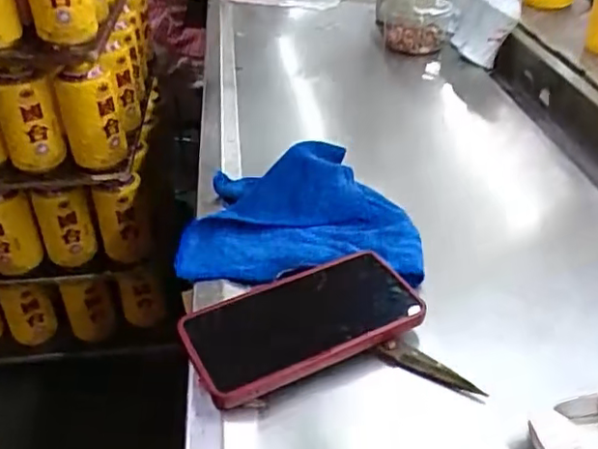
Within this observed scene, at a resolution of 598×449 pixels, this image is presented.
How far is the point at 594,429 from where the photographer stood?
1.268 feet

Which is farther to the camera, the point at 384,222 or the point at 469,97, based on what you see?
the point at 469,97

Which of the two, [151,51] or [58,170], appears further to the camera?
[151,51]

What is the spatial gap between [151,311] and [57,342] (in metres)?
0.21

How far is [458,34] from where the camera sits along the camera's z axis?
1.05m

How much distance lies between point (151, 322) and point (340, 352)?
0.90m

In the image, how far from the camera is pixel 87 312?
1.20 m

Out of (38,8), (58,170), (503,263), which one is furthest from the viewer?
(503,263)

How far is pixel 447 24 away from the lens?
3.511ft

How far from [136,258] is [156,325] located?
0.17m

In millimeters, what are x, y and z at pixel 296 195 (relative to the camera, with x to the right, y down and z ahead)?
(-3, -27, 587)

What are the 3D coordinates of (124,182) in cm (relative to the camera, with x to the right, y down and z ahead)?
(-29.2, -7.0, 102.9)

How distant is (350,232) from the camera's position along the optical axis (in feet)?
1.82

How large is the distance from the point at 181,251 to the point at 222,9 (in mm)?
893

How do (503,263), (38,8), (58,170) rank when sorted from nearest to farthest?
(38,8)
(58,170)
(503,263)

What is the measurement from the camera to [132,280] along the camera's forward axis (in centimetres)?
118.5

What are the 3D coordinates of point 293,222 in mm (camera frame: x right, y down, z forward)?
(-5, -2, 564)

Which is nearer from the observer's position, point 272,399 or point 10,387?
point 272,399

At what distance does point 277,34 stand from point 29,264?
2.245 feet

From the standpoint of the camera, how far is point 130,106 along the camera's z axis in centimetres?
108.8

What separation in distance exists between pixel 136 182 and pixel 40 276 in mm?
263

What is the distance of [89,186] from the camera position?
1.02m

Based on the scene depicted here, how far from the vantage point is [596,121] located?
0.64 m
